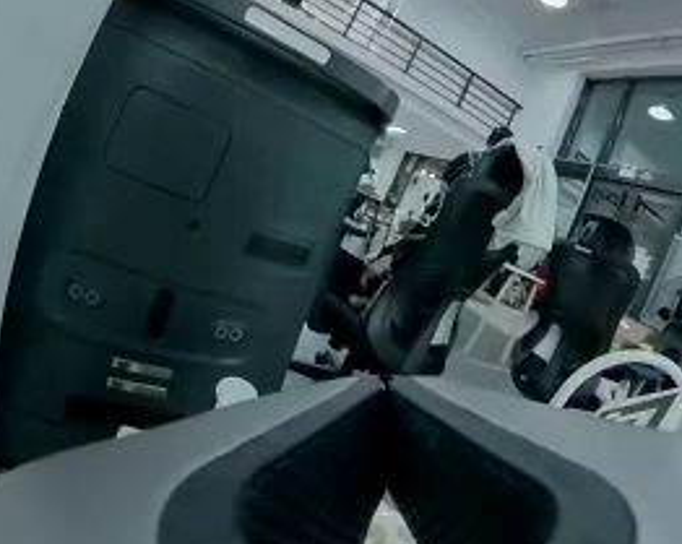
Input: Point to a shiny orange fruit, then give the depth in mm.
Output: I can't see the shiny orange fruit here.
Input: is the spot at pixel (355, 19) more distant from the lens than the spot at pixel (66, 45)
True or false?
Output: True
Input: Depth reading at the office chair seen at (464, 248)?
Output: About 1100 millimeters
